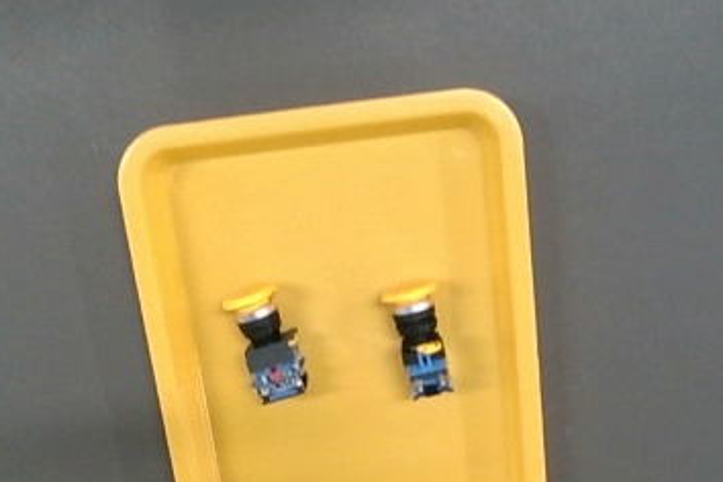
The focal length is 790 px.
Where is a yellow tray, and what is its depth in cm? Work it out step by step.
Position in the image: (338, 205)
Edges: (153, 366), (534, 319)
Size in the image = √((534 - 153)² + (366 - 319)²) = 384 px
Real size ≈ 26.5 cm
Distance = focal length × real size / size in the image = 790 × 26.5 / 384 = 54.5 cm
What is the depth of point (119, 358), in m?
0.584
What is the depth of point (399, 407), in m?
0.581
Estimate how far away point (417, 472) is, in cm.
59.4
